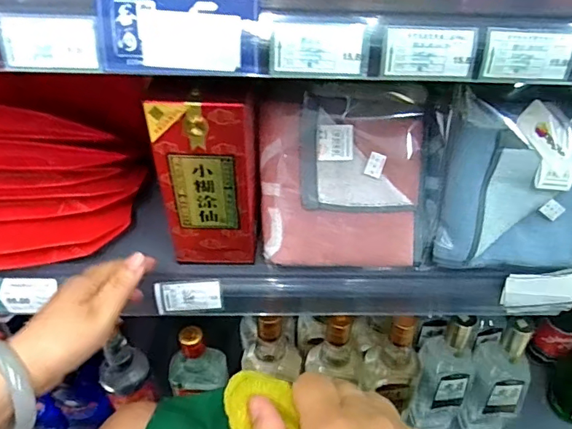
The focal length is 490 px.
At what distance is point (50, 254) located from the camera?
1.685 feet

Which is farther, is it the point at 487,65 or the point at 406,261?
the point at 406,261

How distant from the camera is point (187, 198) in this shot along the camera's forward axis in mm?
459

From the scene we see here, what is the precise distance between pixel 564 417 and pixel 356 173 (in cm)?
61.0

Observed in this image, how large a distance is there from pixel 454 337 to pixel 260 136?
366 millimetres

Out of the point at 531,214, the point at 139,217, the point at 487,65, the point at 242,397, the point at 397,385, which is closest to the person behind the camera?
the point at 242,397

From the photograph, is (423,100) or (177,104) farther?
(423,100)

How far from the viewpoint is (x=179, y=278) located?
51.9 centimetres

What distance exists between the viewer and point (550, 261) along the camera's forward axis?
49.5 cm

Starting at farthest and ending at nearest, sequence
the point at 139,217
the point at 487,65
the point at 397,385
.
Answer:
the point at 397,385 → the point at 139,217 → the point at 487,65

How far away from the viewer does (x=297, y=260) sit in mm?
500

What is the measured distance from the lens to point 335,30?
324 millimetres

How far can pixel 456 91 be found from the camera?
448 millimetres

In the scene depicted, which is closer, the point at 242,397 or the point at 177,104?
the point at 242,397

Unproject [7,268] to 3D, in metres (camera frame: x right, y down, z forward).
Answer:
(-0.283, 0.055, 0.515)

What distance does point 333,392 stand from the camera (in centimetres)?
26.2

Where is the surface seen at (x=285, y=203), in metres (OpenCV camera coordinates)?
(0.000, -0.011, 0.493)

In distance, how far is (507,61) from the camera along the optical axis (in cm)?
33.1

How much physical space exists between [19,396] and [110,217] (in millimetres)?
237

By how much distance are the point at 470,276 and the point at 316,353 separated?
0.255 m

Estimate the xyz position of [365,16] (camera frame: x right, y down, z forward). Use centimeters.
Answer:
(5.3, -13.2, 32.4)

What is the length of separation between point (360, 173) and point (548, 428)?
627 millimetres

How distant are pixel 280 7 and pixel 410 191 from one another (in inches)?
9.40
